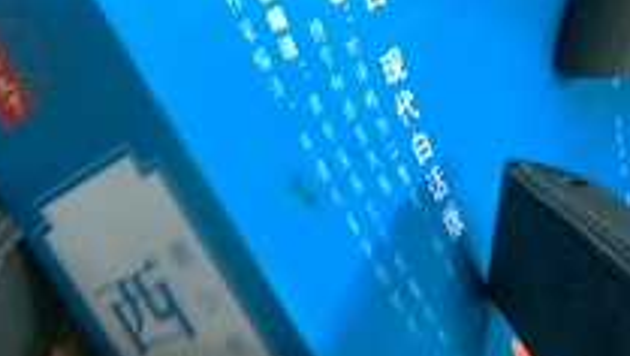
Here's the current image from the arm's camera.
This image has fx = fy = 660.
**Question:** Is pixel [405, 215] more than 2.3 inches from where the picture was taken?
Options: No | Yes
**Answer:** Yes

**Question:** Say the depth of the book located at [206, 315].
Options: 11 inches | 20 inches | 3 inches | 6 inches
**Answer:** 3 inches

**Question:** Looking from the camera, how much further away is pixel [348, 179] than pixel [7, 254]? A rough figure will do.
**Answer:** 1 inch

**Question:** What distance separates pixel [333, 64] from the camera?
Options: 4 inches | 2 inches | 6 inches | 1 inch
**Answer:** 4 inches

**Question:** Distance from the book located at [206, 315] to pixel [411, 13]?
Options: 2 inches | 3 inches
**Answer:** 2 inches

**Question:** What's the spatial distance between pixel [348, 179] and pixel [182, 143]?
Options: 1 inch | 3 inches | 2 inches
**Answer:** 1 inch

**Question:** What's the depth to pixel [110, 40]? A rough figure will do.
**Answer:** 3 inches

